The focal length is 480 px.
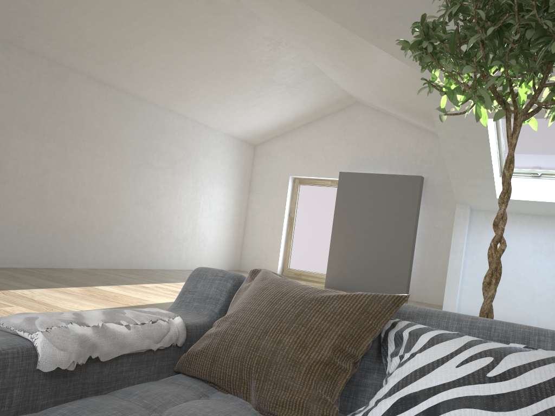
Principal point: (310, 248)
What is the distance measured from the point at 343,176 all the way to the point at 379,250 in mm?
1613

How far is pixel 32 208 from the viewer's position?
20.9 feet

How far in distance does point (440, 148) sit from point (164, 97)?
4.86 meters

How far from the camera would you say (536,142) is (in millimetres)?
6234

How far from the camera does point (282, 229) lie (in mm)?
10164

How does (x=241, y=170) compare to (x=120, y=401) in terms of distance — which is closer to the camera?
(x=120, y=401)

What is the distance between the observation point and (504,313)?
7294 millimetres

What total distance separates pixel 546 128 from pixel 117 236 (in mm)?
6355

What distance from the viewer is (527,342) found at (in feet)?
3.82

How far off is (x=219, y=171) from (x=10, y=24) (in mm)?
4520

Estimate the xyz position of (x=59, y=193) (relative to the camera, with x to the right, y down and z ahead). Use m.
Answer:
(-3.49, -0.76, 6.69)

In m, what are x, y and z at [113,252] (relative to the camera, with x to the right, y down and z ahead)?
(-3.13, 0.08, 7.60)

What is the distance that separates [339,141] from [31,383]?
29.7ft

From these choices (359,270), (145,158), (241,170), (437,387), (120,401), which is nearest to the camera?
(437,387)

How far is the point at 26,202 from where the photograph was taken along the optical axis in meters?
6.29

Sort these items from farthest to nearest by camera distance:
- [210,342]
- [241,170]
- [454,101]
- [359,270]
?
[241,170]
[359,270]
[454,101]
[210,342]

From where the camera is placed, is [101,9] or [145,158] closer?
[101,9]

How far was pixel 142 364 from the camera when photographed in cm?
127

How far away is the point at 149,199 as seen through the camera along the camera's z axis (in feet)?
26.7

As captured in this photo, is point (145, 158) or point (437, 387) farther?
point (145, 158)

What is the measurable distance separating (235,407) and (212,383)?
0.50ft

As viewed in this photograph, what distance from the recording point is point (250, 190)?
34.8 ft

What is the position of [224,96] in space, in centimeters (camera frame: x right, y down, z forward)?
(-147, -259, 820)
